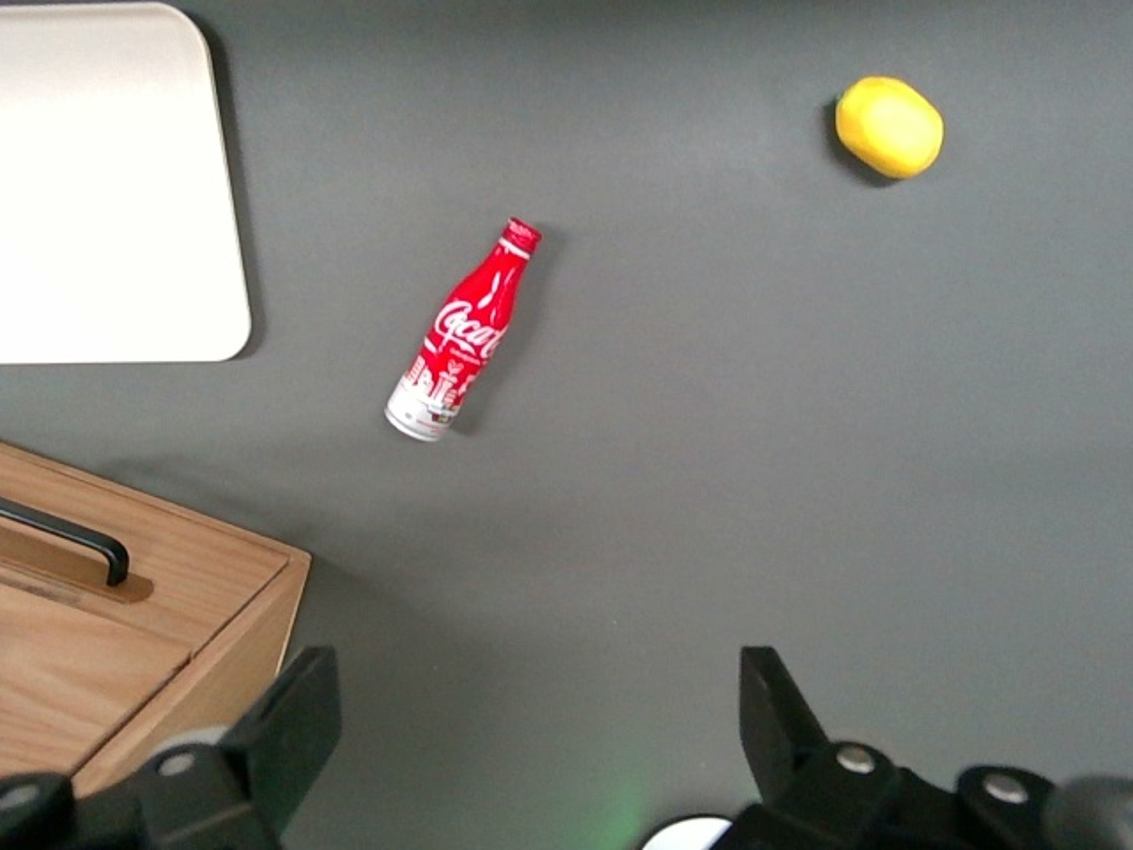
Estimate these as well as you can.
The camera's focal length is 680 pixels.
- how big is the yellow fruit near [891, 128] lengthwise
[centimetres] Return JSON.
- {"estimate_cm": 7.9}
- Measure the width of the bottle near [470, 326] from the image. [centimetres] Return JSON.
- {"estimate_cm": 4.9}
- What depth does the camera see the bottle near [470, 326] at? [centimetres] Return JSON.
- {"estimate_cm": 50.7}
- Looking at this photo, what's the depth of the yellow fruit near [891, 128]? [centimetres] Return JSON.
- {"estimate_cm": 47.1}
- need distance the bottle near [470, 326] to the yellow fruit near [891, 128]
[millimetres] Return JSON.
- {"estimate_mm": 329}
